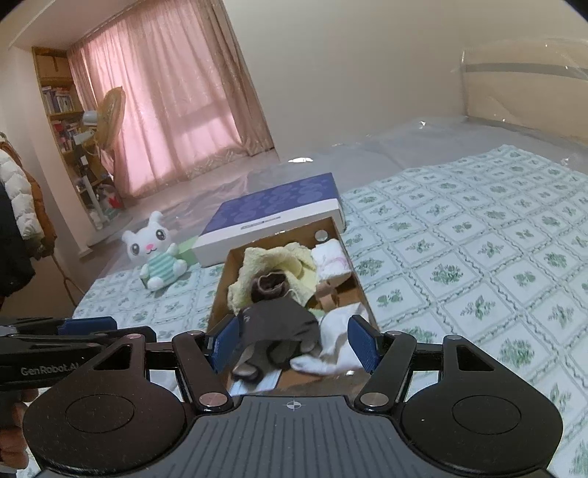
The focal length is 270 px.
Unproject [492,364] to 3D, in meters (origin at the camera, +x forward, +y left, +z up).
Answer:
(0.062, -0.061, -0.033)

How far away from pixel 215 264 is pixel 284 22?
4.133 ft

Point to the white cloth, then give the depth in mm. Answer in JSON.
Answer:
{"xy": [338, 342], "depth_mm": 300}

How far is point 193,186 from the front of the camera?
5.713ft

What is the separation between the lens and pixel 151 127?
1843 mm

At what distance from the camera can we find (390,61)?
1.157 metres

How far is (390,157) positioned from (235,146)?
56.70 inches

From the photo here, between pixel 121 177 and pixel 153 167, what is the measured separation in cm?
32.4

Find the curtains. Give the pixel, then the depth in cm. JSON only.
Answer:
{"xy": [176, 99], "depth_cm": 176.9}

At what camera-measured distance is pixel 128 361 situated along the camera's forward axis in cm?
7.5

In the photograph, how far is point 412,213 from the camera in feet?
1.815

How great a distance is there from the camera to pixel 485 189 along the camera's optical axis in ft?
1.765

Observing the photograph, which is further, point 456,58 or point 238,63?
point 238,63

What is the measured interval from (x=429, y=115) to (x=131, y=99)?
2195 mm

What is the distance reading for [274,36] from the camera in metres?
1.060

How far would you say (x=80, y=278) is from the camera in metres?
1.494

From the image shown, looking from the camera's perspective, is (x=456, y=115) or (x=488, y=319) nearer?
(x=488, y=319)

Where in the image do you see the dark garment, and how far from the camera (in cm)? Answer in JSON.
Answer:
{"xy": [279, 331], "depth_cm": 32.9}

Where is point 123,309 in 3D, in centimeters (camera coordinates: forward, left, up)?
(60.3, 43.3, -14.1)

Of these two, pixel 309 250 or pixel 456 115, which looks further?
pixel 456 115
